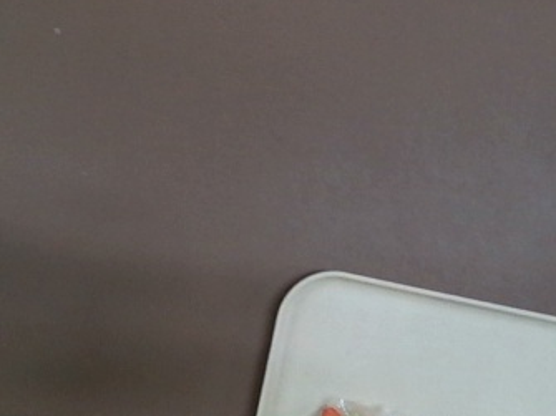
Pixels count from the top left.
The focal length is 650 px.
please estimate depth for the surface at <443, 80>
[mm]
398 mm
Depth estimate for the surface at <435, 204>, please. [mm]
396 mm
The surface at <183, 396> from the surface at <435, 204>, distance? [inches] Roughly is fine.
8 in
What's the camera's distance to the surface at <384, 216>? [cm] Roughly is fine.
40 cm
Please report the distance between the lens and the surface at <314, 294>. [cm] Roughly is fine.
39 cm
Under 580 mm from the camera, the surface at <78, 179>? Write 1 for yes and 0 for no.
1
